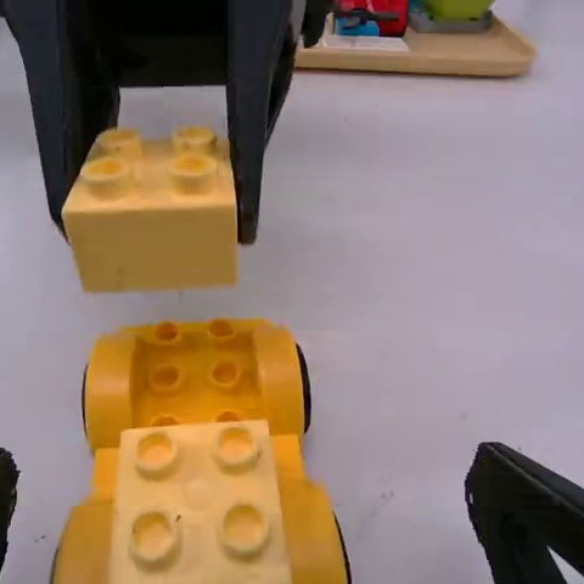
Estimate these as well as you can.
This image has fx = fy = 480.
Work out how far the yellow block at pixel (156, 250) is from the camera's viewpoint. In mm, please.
91 millimeters
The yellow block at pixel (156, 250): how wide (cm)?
3 centimeters
